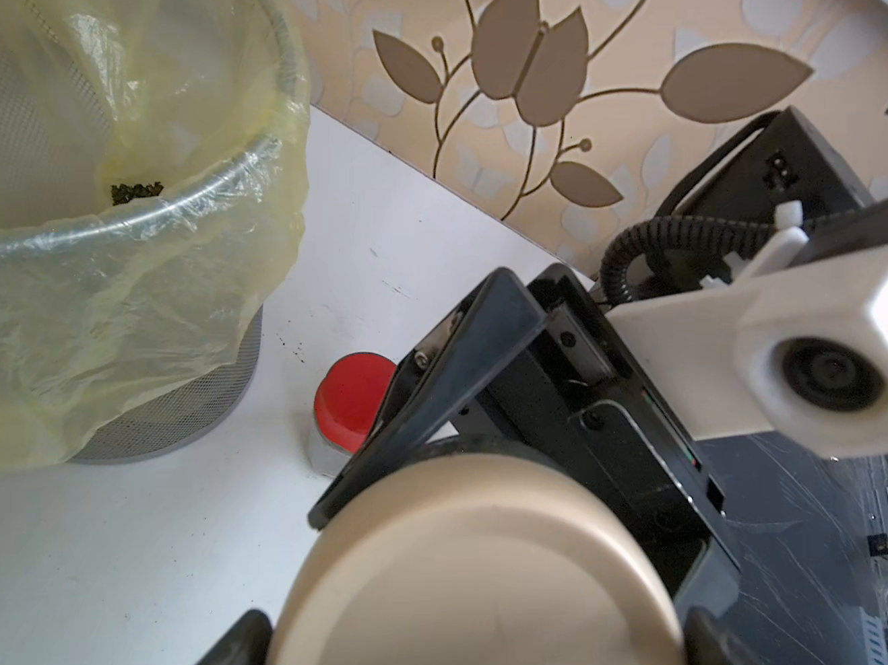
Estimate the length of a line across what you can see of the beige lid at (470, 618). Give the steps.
Actual span ≈ 7.2 cm
Edge pixels: (280, 618), (677, 618)
Span in pixels = 677 - 280 = 397 px
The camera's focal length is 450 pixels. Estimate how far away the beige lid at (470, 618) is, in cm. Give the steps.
Distance from the camera = focal length * actual span / span in pixels = 450 * 7.2 / 397 = 8.2 cm
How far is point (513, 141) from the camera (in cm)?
64.9
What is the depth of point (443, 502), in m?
0.080
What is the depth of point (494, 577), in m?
0.081
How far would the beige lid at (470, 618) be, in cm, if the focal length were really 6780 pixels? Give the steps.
Distance from the camera = focal length * actual span / span in pixels = 6780 * 7.2 / 397 = 123.0 cm
